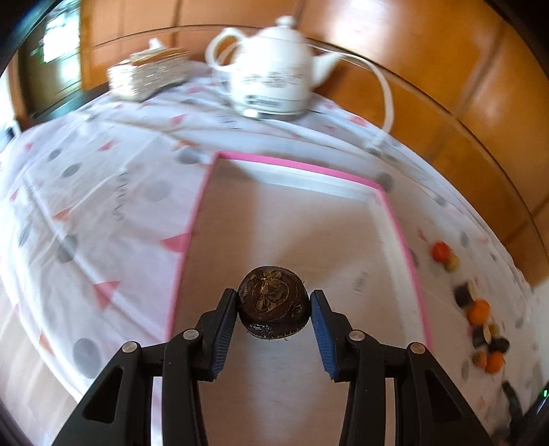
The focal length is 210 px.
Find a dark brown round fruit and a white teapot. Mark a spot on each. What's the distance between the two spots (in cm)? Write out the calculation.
Dark brown round fruit: pixel (272, 304), depth ≈ 10.6 cm
White teapot: pixel (275, 69), depth ≈ 23.9 cm
Gap across the image ≈ 28.8 cm
Depth gap = 23.9 - 10.6 = 13.3 cm
Distance = √(gap across the image² + depth gap²) = √(28.8² + 13.3²) = 31.7 cm
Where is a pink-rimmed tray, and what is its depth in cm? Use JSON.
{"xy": [291, 163], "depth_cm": 20.4}
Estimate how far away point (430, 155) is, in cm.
34.1
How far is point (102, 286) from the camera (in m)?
0.119
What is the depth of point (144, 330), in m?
0.113
